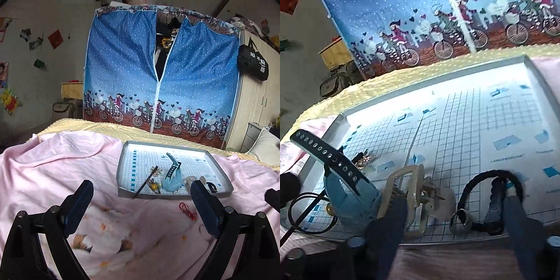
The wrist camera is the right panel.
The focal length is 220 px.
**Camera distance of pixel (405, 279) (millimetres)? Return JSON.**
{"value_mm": 126}

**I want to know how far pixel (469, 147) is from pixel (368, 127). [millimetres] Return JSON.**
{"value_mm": 204}

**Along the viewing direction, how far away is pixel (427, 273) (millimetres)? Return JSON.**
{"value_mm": 127}

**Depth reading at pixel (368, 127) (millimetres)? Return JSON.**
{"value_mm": 366}

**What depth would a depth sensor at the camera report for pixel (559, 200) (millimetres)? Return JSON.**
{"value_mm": 131}

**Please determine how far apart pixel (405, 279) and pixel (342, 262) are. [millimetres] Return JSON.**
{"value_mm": 82}

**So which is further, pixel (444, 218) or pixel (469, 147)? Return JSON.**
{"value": "pixel (469, 147)"}

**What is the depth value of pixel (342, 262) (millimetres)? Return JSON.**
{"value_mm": 65}

